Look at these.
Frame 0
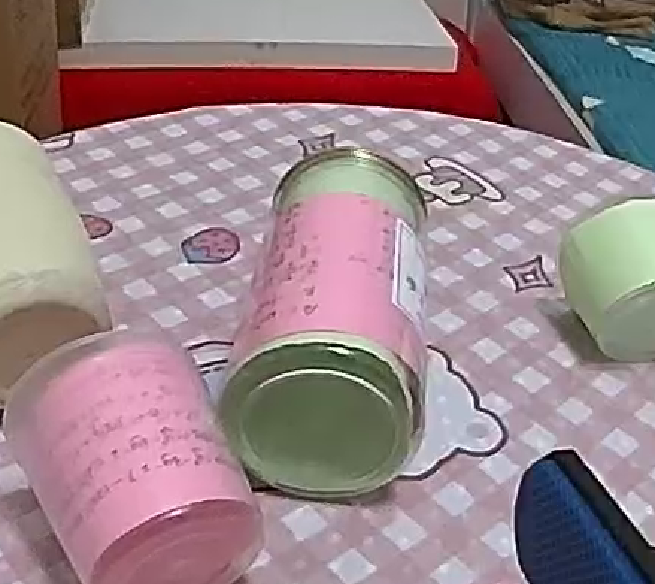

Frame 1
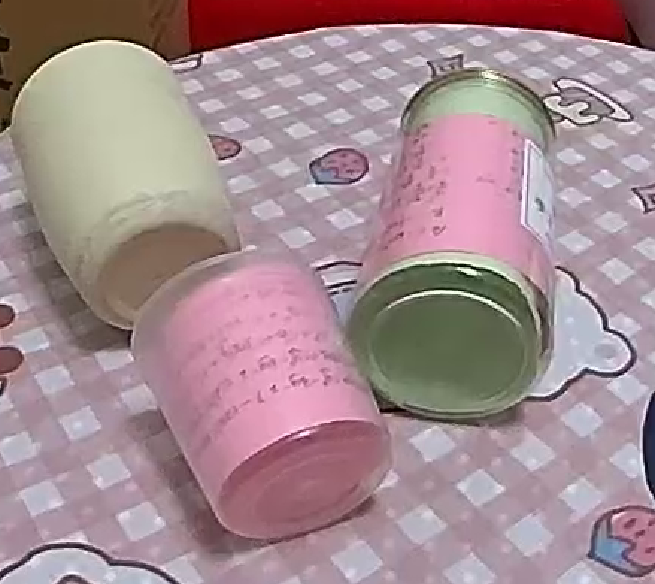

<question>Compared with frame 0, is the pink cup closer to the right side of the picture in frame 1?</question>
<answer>Yes</answer>
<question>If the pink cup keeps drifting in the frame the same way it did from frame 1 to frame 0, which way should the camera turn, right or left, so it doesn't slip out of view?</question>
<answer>Left</answer>
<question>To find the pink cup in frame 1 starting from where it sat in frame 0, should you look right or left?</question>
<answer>Right</answer>
